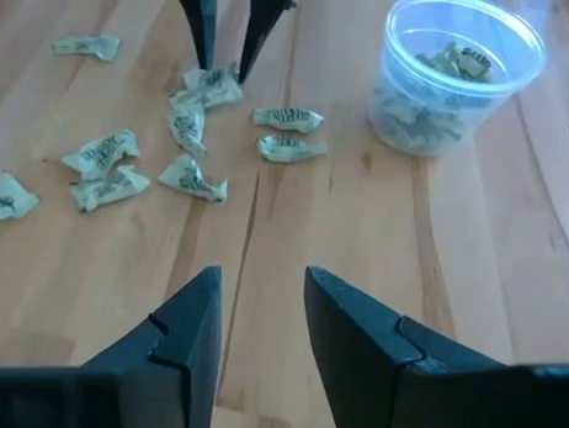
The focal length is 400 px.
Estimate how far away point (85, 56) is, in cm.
36.6
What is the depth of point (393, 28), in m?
0.272
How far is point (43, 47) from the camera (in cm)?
36.9
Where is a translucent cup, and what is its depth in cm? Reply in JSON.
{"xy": [429, 109], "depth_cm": 27.3}
